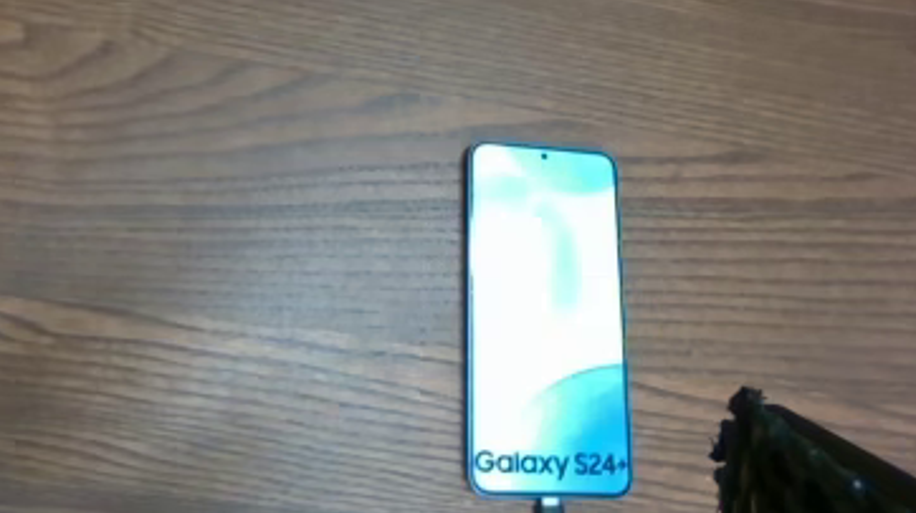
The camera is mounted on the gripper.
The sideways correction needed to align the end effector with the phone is 0.093 m to the right.
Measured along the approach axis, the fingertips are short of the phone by 0.211 m.
